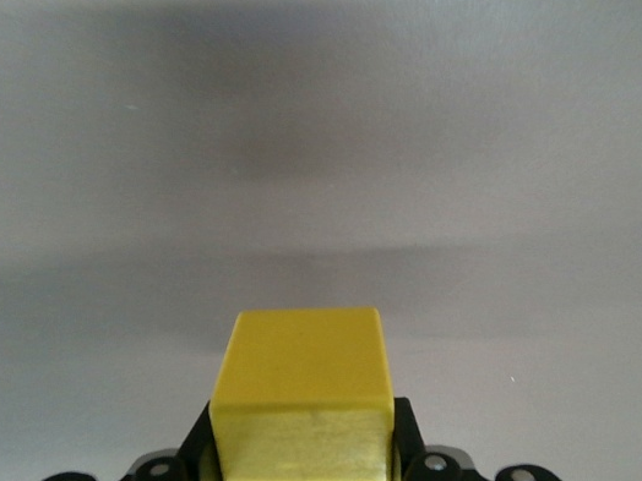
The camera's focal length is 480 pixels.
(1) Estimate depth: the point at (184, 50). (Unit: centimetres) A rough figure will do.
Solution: 19 cm
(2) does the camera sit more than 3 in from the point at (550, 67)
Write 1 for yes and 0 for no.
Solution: 1
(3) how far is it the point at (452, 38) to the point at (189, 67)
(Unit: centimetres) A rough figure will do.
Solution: 10 cm
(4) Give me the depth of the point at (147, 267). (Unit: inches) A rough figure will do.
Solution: 9 in
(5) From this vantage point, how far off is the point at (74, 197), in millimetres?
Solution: 212 mm
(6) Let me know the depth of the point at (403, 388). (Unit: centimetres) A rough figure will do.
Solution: 26 cm
